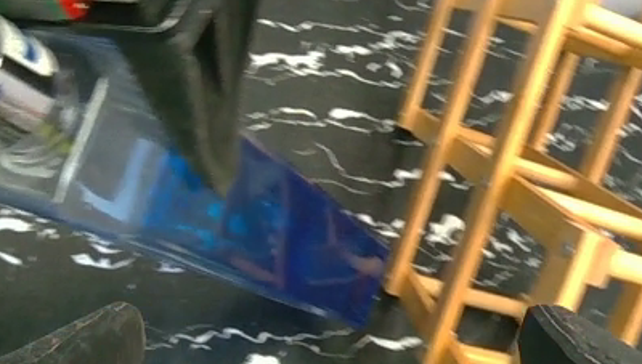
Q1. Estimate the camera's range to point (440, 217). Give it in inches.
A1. Approximately 22.3 inches.

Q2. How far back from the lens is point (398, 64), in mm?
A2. Approximately 637 millimetres.

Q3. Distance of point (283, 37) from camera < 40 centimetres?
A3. No.

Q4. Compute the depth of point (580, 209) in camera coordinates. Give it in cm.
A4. Approximately 39.2 centimetres.

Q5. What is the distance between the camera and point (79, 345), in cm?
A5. Approximately 11.6 centimetres.

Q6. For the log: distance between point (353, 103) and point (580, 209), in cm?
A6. Approximately 25.2 centimetres.

